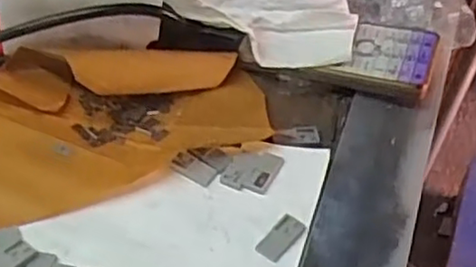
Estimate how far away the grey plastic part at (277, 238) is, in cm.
35.5
